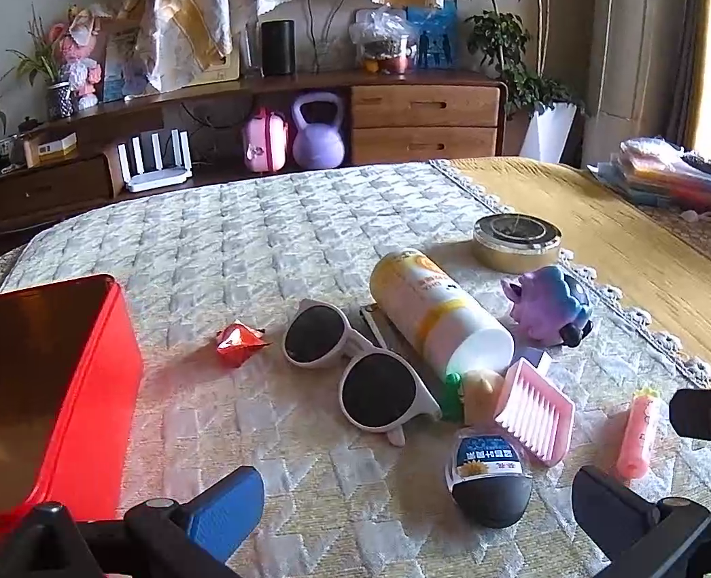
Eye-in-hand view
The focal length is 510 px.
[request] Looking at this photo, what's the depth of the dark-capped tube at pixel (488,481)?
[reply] Roughly 8 inches
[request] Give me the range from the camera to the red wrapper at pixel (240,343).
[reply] Roughly 12 inches
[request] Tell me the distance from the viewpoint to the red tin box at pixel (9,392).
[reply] Roughly 11 inches
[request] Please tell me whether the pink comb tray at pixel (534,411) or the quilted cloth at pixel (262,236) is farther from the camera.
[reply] The quilted cloth
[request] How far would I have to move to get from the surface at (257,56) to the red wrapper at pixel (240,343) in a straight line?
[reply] Roughly 68 inches
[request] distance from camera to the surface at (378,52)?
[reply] Roughly 64 inches
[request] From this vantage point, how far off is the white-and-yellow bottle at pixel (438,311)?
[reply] Roughly 11 inches
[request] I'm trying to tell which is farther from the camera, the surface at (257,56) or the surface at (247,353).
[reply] The surface at (257,56)
